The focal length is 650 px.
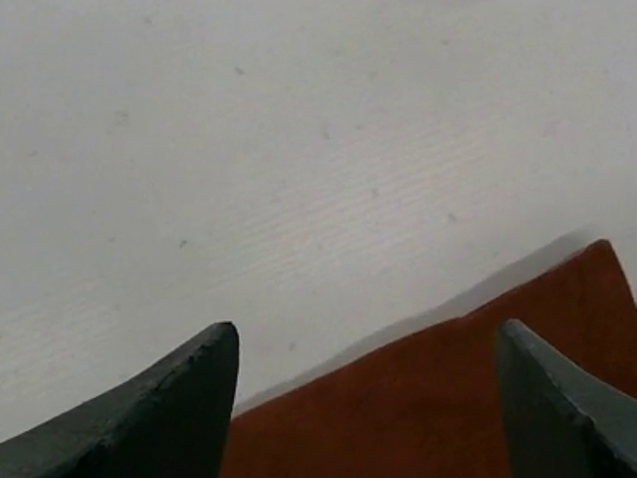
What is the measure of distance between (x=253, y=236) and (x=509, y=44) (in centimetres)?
16.9

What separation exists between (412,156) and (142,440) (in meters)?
0.255

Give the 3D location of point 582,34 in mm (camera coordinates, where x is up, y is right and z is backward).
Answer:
(113, 146, -342)

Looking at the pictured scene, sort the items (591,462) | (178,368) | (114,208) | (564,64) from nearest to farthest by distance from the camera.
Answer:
(591,462), (178,368), (114,208), (564,64)

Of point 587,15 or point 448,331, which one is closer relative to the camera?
point 448,331

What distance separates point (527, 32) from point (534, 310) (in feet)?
0.494

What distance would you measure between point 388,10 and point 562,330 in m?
0.186

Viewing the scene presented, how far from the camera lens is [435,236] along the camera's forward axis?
32.6 centimetres

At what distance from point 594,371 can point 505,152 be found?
120 millimetres

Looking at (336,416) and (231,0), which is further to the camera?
(231,0)

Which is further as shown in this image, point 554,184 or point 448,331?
point 554,184

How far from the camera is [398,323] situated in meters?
0.321

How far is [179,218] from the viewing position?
32.0 centimetres

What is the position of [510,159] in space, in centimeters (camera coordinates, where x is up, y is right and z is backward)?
(4.2, 10.1, -33.3)

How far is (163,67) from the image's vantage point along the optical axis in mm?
326

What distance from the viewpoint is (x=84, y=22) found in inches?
12.83

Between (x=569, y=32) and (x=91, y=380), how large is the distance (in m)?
0.300

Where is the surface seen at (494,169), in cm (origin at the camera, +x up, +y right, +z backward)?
(3.6, 9.2, -33.1)

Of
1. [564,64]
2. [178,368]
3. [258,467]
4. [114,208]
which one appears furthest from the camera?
[564,64]

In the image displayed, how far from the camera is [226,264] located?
0.319 meters

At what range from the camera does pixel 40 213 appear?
31.6 cm

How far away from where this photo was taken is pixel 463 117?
0.333 meters

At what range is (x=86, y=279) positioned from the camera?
12.37 inches
